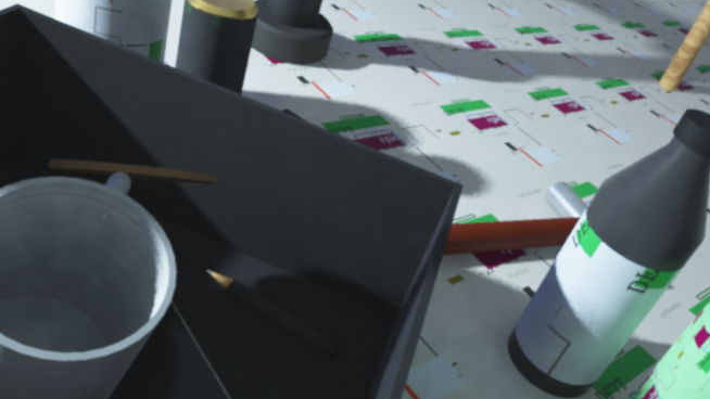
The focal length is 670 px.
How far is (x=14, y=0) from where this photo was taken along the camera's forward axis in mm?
675

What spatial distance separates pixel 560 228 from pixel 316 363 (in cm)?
27.2

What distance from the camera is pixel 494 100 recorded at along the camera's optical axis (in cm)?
81.4

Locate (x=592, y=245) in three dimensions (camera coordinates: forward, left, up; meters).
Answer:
(0.399, -0.143, -0.028)

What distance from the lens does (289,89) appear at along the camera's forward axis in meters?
0.689

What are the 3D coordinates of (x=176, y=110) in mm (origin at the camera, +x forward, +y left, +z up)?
(428, 113, 57)

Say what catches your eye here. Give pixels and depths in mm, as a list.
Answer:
- bottle (619, 260): 387 mm
- mug (46, 297): 360 mm
- coaster (132, 170): 327 mm

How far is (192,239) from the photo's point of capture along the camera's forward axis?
18.62 inches

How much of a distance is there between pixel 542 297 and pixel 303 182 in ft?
0.576

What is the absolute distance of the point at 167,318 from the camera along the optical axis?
402 mm

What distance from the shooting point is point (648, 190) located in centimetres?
37.3

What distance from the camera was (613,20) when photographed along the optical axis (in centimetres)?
127.3

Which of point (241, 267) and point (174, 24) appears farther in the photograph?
point (174, 24)

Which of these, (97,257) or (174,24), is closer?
(97,257)

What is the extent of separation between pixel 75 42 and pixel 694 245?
0.392 metres

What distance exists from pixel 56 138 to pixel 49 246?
0.560ft

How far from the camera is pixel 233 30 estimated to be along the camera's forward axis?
0.482 metres

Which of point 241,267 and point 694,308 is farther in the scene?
point 694,308
